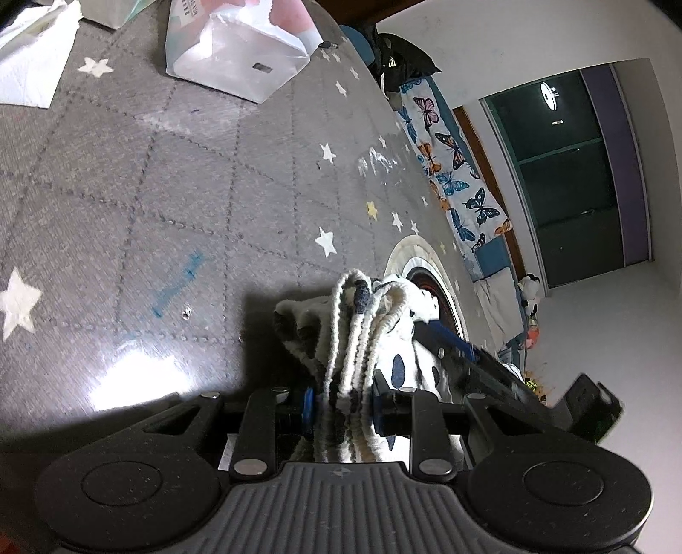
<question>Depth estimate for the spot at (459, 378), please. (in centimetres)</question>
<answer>Its depth is about 24.1 centimetres.</answer>
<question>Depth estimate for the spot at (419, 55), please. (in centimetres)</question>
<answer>Its depth is about 136.5 centimetres.</answer>
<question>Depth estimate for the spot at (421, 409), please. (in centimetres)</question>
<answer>Its depth is about 8.9 centimetres.</answer>
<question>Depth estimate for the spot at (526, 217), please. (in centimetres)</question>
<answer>Its depth is about 233.2 centimetres.</answer>
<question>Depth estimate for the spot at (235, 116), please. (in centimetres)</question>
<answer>Its depth is about 17.6 centimetres.</answer>
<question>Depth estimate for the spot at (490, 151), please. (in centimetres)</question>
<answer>Its depth is about 211.8 centimetres.</answer>
